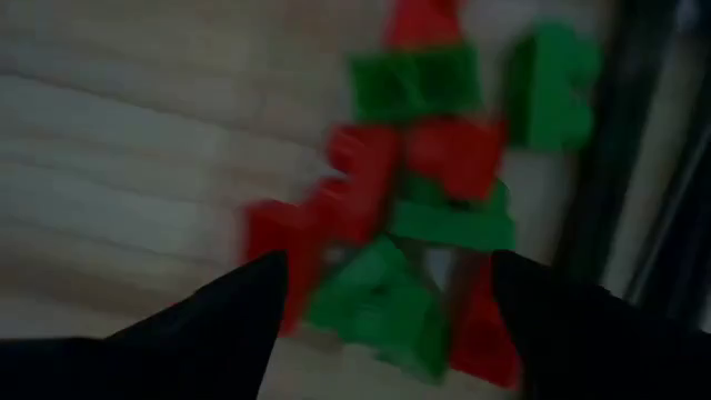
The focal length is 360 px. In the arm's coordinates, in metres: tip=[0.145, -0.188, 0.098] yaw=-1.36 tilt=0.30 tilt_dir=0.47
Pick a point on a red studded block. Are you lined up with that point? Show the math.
Red studded block: pixel (456, 149)
Going straight down, the gripper lands at: (391, 228)
Error right in the picture ≈ 0.032 m
Error up in the picture ≈ 0.039 m
Picture right, in the arm's axes = (cos(yaw), sin(yaw)) = (cos(-1.36), sin(-1.36)) = (0.209, -0.978)
Picture up, in the arm's axes = (-sin(yaw), cos(yaw)) = (0.978, 0.209)
Move = error right × picture right + error up × picture up = 0.032 × (0.209, -0.978) + 0.039 × (0.978, 0.209) = (0.045, -0.023) m
Target = tip + move = (0.145, -0.188) + (0.045, -0.023) = (0.190, -0.211) m
Distance to move = √(0.045² + (-0.023)²) = 0.051 m
Lined up (within 0.02 m)? 0.051 ≥ 0.02, so no
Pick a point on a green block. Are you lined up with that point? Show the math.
Green block: pixel (557, 59)
Going straight down, the gripper lands at: (391, 228)
Error right in the picture ≈ 0.084 m
Error up in the picture ≈ 0.085 m
Picture right, in the arm's axes = (cos(yaw), sin(yaw)) = (cos(-1.36), sin(-1.36)) = (0.209, -0.978)
Picture up, in the arm's axes = (-sin(yaw), cos(yaw)) = (0.978, 0.209)
Move = error right × picture right + error up × picture up = 0.084 × (0.209, -0.978) + 0.085 × (0.978, 0.209) = (0.101, -0.064) m
Target = tip + move = (0.145, -0.188) + (0.101, -0.064) = (0.246, -0.252) m
Distance to move = √(0.101² + (-0.064)²) = 0.120 m
Lined up (within 0.02 m)? 0.120 ≥ 0.02, so no
